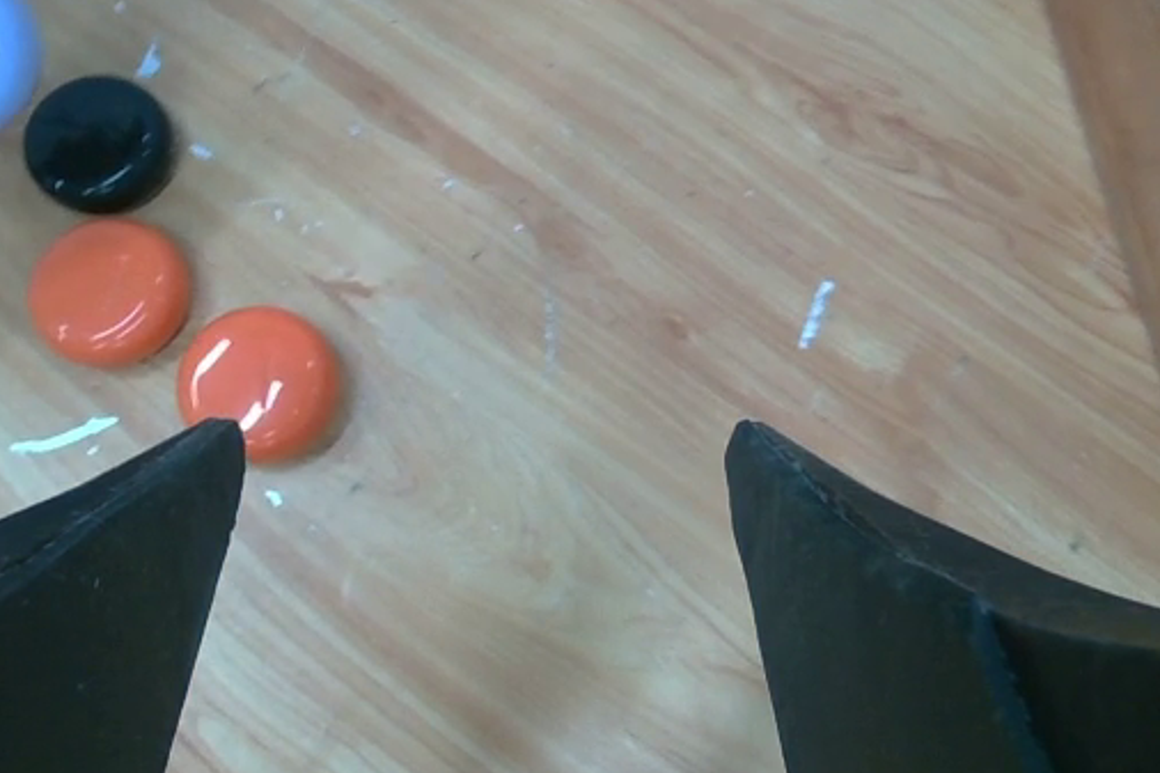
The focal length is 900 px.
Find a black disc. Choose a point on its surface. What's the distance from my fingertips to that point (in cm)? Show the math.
Where the fingertips would meet: pixel (481, 446), depth ≈ 14.9 cm
Black disc: pixel (97, 138), depth ≈ 29.3 cm
Forward = object depth - fingertip depth = 29.3 - 14.9 = 14.4 cm
Right of the fingertips ≈ -13.3 cm
Down from the fingertips ≈ -8.2 cm
Total distance = √(forward² + right² + down²) = √(14.4² + (-13.3)² + (-8.2)²) = 21.2 cm
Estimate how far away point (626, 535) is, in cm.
27.8
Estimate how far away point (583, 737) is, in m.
0.262
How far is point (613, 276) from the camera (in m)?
0.302
